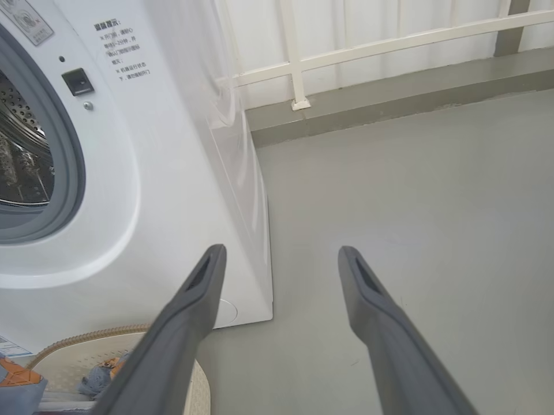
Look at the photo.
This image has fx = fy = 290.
Input: Report the depth value at the spot at (90,366).
Output: The spot at (90,366) is at a depth of 45.3 centimeters.
Input: What depth would a depth sensor at the camera report for the white railing at (367,49)?
Output: The white railing at (367,49) is at a depth of 97.7 centimeters.
Input: Say which is more distant from the camera: the spot at (48,33) or the spot at (179,205).
Output: Between the spot at (48,33) and the spot at (179,205), the more distant from the lens is the spot at (179,205).
